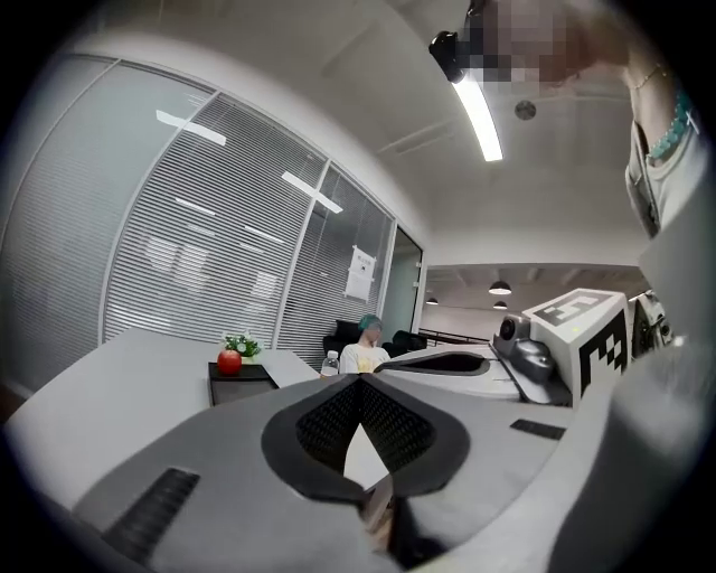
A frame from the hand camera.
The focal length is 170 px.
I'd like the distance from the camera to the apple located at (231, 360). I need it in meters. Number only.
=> 0.4
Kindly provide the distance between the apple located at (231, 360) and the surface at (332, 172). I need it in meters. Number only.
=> 1.7
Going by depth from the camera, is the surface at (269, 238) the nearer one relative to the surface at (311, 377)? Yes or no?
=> no
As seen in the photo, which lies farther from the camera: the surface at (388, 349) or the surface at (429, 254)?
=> surface at (429, 254)
